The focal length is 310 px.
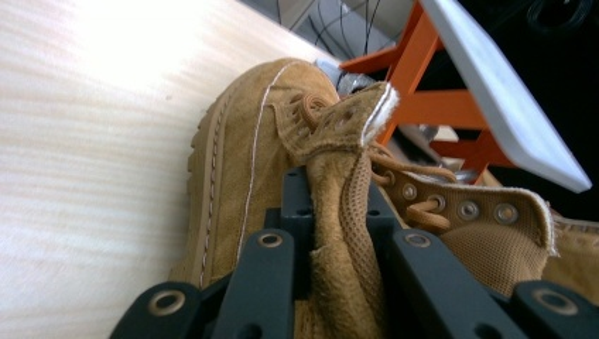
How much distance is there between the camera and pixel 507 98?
30.6 centimetres

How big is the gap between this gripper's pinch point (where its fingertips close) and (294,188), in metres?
0.021

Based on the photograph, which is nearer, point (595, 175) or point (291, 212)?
point (291, 212)

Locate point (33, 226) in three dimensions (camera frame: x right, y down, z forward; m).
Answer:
(-0.145, 0.031, 0.165)

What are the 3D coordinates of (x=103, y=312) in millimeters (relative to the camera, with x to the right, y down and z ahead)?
(-108, 79, 168)

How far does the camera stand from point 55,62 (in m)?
0.213

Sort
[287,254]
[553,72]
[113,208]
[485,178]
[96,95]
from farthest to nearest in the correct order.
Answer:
[553,72] → [485,178] → [96,95] → [113,208] → [287,254]

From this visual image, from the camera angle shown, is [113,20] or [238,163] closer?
[238,163]

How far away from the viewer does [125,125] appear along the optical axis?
224 millimetres

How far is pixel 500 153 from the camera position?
438 millimetres

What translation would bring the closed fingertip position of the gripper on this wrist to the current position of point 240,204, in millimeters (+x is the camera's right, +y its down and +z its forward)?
(-37, 9, 33)

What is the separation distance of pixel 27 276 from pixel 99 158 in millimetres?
78

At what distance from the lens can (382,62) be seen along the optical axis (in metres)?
0.461

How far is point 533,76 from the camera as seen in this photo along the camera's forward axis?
1.031m

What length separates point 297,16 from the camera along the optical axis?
1.622m

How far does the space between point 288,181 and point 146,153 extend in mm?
166

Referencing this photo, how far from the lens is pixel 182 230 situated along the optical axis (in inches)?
8.52

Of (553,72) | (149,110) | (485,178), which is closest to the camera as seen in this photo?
(149,110)

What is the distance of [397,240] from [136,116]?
22.7cm

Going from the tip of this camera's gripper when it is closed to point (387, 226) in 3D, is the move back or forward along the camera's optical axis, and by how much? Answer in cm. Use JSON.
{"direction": "back", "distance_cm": 3.3}

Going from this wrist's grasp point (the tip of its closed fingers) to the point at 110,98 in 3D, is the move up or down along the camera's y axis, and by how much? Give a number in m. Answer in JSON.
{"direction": "up", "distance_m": 0.061}

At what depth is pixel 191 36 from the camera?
0.314m

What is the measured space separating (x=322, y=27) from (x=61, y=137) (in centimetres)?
198.7

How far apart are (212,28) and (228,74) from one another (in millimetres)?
63

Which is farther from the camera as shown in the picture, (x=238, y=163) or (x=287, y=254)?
(x=238, y=163)

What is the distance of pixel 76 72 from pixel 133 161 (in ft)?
0.254

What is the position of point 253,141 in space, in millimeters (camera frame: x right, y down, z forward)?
(-24, -15, 165)
